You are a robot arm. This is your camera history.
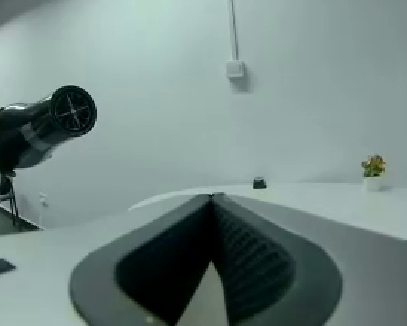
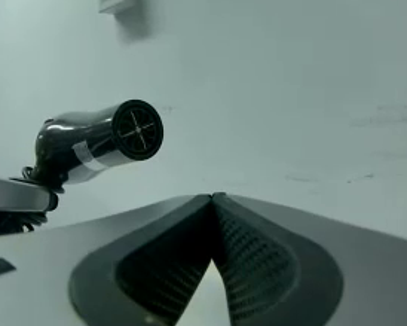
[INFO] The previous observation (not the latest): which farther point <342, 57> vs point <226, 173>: Point <226, 173>
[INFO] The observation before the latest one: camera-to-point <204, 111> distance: 1.120 m
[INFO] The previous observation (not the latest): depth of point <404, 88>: 0.787 m
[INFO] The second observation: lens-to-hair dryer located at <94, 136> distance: 0.166 m
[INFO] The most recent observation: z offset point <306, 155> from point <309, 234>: 0.252 m
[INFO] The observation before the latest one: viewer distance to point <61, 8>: 1.309 m
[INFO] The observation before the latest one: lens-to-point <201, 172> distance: 1.205 m
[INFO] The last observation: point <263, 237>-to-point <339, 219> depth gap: 0.261 m
